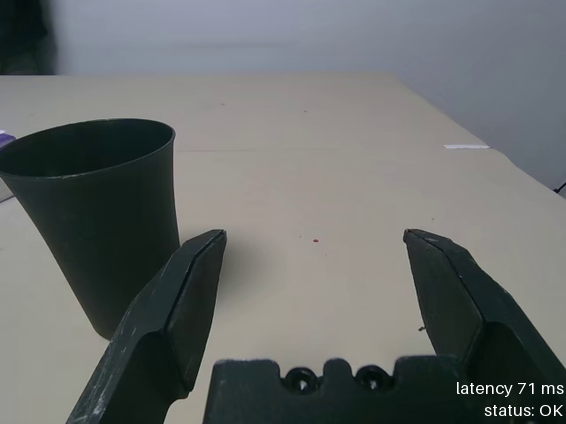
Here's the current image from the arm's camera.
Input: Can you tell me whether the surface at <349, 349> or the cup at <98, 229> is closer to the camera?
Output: cup at <98, 229>
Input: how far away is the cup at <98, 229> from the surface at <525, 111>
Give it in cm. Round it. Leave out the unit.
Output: 137
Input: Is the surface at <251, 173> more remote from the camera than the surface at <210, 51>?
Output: no
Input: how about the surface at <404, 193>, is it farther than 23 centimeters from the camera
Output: yes
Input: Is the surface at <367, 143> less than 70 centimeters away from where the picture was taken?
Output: yes
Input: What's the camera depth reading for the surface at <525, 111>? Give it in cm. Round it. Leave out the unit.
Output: 114
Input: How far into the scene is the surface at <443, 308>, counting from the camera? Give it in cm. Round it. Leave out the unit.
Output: 10
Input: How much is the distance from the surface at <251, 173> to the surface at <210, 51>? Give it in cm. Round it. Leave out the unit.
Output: 75
